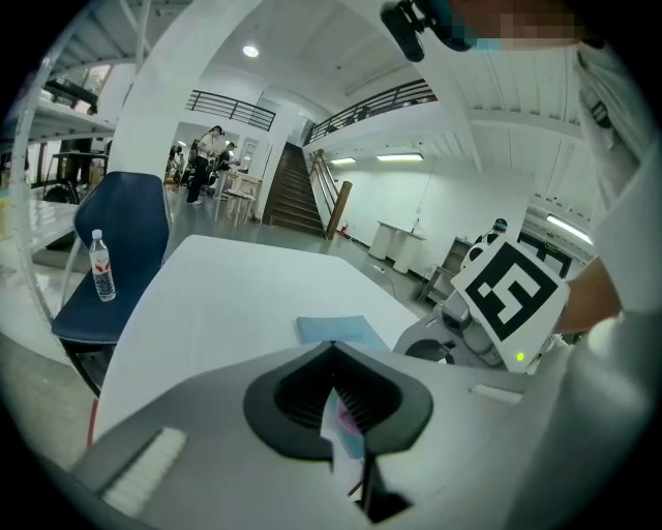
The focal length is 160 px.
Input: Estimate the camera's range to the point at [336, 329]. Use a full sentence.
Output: The point at [336, 329] is at a depth of 0.26 meters.
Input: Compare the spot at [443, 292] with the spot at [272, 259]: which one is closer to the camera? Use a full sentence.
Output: Of the spot at [443, 292] and the spot at [272, 259], the camera is closer to the spot at [272, 259].
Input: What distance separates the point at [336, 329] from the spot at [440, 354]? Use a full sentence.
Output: Measured in 3D, the distance from the point at [336, 329] to the spot at [440, 354] is 0.17 meters.
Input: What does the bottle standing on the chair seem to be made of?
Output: It seems to be made of clear plastic.
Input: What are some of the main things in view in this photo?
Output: A white table, a dark blue chair with a bottle on it, a staircase, people, a flat blue item and a gripper are in view.
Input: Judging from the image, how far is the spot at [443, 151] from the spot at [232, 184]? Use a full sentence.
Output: Taking depth into account, the spot at [443, 151] and the spot at [232, 184] are 3.83 meters apart.
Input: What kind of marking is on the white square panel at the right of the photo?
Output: A black-and-white blocky marker pattern
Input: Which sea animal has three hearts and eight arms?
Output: An octopus
